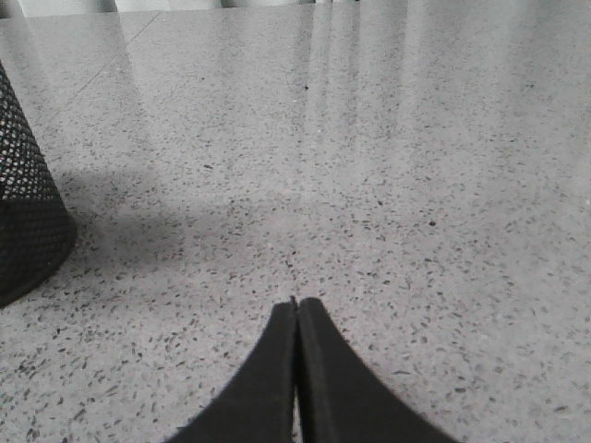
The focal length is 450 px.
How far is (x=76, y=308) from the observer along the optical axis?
0.180 m

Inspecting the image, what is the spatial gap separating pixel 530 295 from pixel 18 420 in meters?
0.181

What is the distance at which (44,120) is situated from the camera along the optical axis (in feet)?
1.057

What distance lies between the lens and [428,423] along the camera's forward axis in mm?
64

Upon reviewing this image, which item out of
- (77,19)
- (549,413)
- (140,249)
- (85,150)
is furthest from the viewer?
(77,19)

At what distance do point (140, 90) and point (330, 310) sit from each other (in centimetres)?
26.6

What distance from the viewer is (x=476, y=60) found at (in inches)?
14.65

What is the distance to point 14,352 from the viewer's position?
165 mm

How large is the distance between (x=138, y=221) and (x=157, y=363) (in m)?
0.087

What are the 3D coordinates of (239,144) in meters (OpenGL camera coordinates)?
(-0.037, 0.042, -0.280)

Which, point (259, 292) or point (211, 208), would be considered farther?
point (211, 208)

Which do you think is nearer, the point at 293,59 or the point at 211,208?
the point at 211,208

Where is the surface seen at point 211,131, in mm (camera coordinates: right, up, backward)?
(-57, 52, -295)

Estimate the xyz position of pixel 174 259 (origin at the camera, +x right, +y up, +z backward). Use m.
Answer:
(-0.055, -0.021, -0.199)

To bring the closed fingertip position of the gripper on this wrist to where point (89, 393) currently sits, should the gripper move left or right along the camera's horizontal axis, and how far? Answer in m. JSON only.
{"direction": "left", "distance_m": 0.070}

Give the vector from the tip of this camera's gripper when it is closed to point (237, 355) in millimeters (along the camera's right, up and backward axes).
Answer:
(-22, -18, -41)

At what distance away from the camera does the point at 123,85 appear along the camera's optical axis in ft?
1.209

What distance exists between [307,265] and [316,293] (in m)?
0.017

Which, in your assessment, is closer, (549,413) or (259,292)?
(549,413)

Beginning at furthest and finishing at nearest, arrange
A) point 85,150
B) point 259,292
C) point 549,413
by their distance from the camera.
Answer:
1. point 85,150
2. point 259,292
3. point 549,413

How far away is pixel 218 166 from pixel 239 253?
0.077 m

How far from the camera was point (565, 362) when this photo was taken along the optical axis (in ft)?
0.489

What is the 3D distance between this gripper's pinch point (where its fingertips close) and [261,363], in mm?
35

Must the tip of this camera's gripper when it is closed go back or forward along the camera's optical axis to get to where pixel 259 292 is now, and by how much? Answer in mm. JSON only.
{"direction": "forward", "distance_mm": 64}

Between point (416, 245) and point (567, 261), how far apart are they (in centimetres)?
6.0

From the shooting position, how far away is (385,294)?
0.176 meters

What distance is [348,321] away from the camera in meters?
0.167
